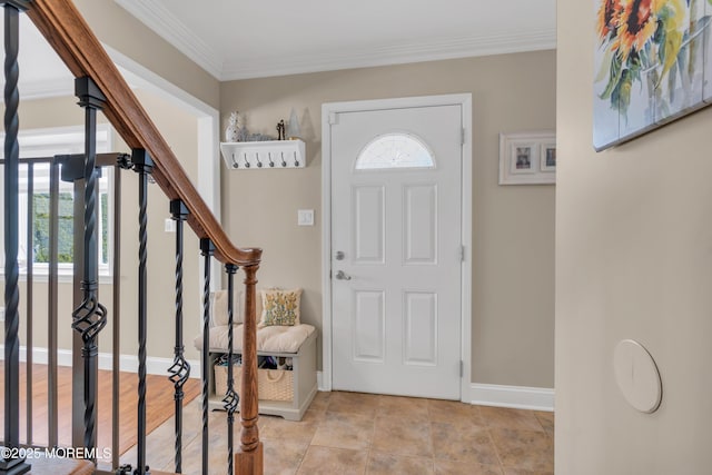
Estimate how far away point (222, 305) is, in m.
2.471
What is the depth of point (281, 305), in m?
2.451
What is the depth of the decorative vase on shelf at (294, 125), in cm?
247.9
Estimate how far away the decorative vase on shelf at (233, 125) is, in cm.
253.5
